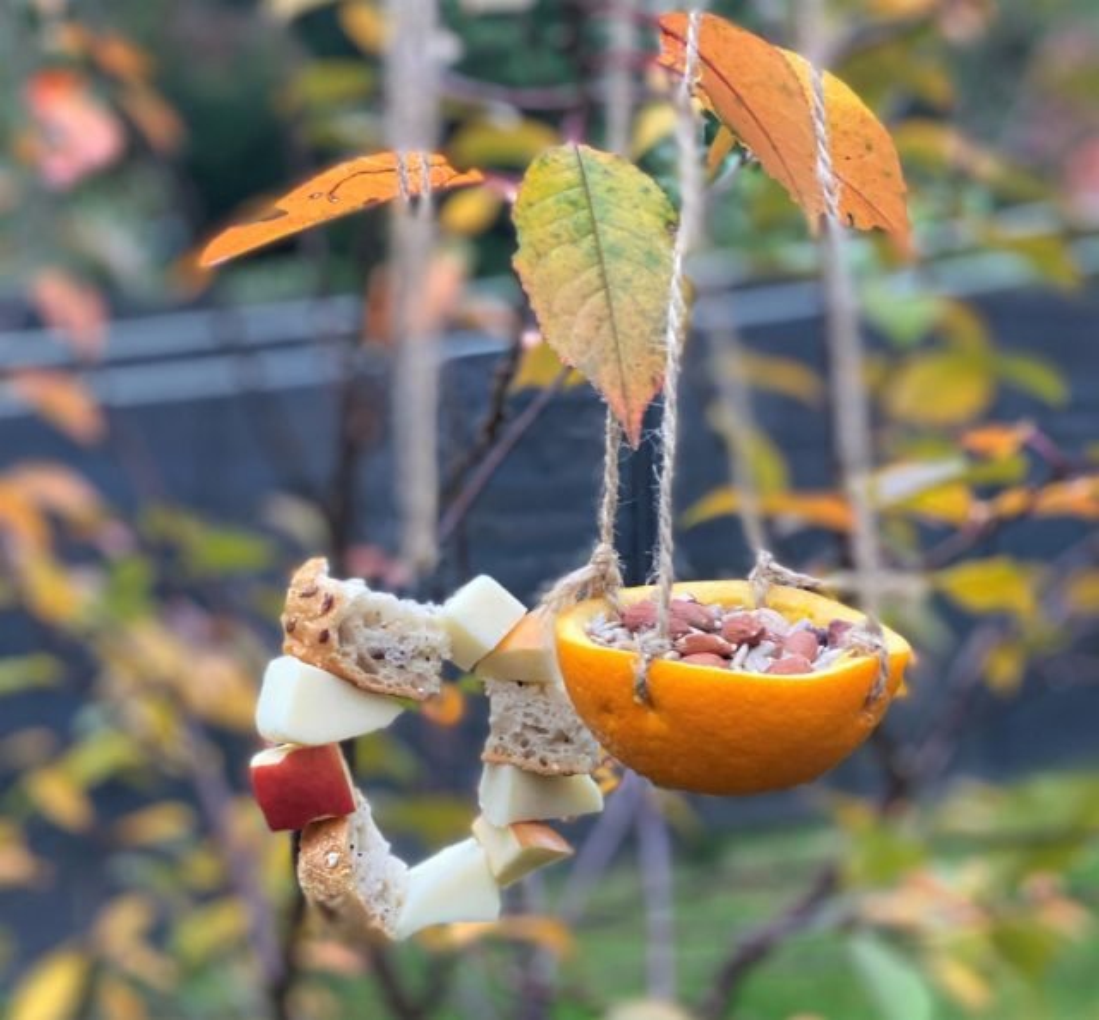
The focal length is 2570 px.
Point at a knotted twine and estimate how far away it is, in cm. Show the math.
Location: (675, 351)
Edge pixels: (644, 701), (696, 11)
Apparent span = sqrt((696 - 644)^2 + (701 - 11)^2) = 692 px
Actual span: about 16.4 cm
Distance = focal length * actual span / apparent span = 2570 * 16.4 / 692 = 60.9 cm
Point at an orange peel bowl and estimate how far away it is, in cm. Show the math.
Location: (725, 701)
Edge pixels: (567, 687), (886, 708)
Apparent span = sqrt((886 - 567)^2 + (708 - 687)^2) = 320 px
Actual span: about 7.6 cm
Distance = focal length * actual span / apparent span = 2570 * 7.6 / 320 = 61.0 cm
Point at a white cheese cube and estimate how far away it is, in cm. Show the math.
Location: (316, 706)
Edge pixels: (260, 698), (395, 716)
Apparent span = sqrt((395 - 260)^2 + (716 - 698)^2) = 136 px
Actual span: about 3.4 cm
Distance = focal length * actual span / apparent span = 2570 * 3.4 / 136 = 64.2 cm
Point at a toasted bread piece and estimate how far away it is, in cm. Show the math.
Location: (364, 634)
Edge pixels: (287, 598), (442, 672)
Apparent span = sqrt((442 - 287)^2 + (672 - 598)^2) = 172 px
Actual span: about 4.2 cm
Distance = focal length * actual span / apparent span = 2570 * 4.2 / 172 = 62.8 cm
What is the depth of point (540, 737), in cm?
65.7
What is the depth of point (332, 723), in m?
0.63
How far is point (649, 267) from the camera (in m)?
0.61
